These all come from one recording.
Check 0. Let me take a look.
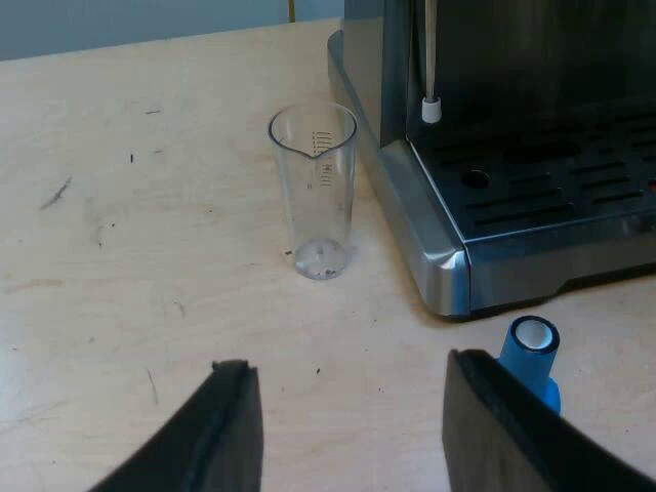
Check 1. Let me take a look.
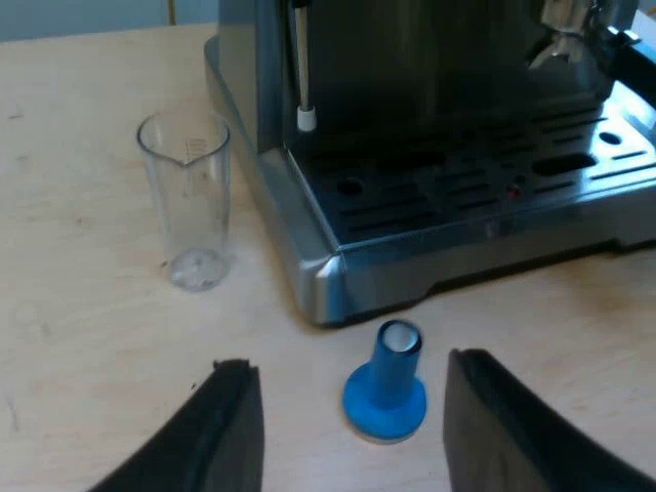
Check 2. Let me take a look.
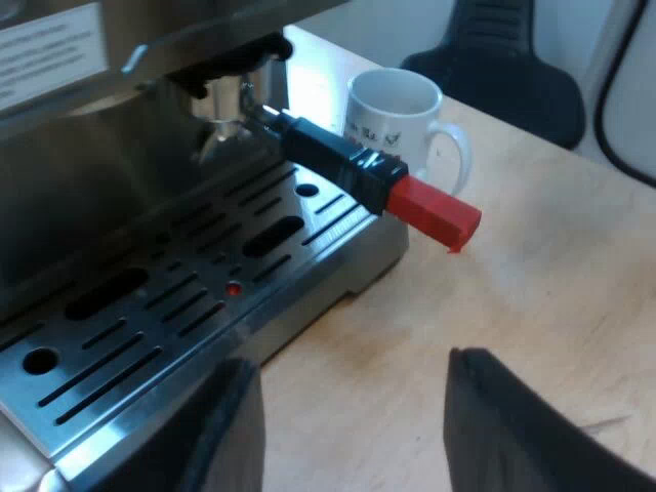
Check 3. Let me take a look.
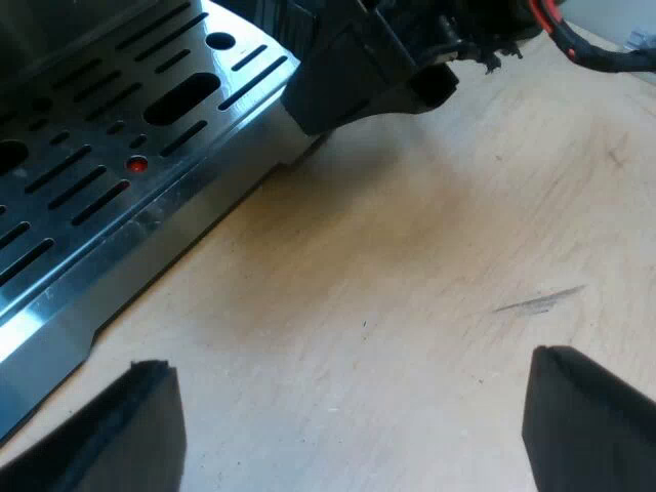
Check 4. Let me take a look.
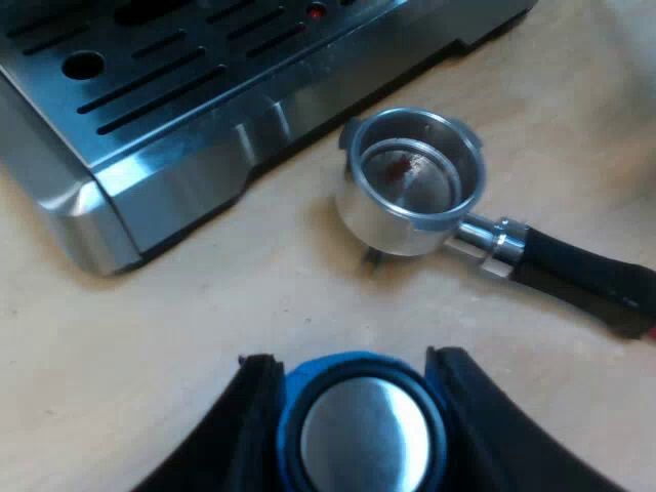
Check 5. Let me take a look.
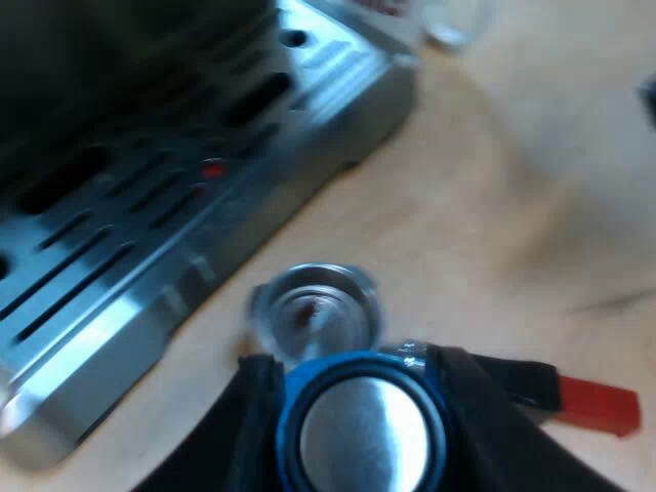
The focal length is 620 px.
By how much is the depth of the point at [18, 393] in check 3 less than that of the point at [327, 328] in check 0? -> 12.9 cm.
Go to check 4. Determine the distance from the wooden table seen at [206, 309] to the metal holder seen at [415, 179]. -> 11.3 cm.
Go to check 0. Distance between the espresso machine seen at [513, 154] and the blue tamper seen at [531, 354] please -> 17.7 cm.
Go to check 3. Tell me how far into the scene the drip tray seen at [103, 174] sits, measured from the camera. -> 32.1 cm.
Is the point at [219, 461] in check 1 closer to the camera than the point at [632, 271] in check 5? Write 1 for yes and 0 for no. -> 1
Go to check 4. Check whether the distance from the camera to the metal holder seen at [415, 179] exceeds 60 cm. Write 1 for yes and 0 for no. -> 0
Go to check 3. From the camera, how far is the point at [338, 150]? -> 43.9 cm.
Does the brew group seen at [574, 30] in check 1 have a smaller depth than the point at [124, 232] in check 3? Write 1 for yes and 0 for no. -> 0
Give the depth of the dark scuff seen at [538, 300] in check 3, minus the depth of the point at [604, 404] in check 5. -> 7.0 cm.
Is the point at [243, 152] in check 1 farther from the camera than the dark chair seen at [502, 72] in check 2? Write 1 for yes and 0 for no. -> 0
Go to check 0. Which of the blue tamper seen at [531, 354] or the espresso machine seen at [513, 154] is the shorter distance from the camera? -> The blue tamper.
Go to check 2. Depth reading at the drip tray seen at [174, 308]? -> 38.1 cm.
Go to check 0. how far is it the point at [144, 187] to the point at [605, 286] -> 35.7 cm.
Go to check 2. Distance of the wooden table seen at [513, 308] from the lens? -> 49.0 cm.
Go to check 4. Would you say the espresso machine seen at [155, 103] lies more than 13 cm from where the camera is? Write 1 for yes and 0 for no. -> 1
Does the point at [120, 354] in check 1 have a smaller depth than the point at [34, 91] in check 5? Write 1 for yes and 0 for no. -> 0
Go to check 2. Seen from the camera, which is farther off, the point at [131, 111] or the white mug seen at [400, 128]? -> The white mug seen at [400, 128].
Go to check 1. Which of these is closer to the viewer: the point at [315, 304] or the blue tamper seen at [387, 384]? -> The blue tamper seen at [387, 384].
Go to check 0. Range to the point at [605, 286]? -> 42.4 cm.
